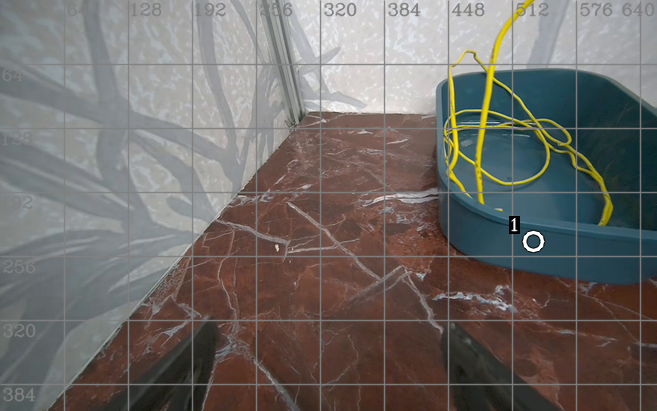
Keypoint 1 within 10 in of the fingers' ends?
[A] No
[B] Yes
B
